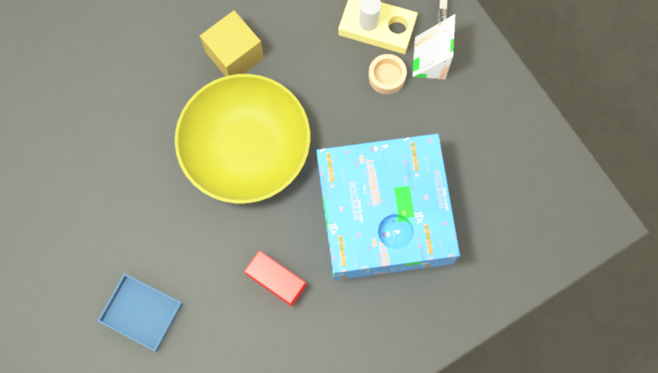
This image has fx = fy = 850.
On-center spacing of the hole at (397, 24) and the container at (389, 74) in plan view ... 5.6cm
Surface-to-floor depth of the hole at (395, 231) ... 1.4cm
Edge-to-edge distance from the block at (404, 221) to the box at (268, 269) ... 2.8cm
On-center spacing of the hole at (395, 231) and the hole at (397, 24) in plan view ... 23.3cm
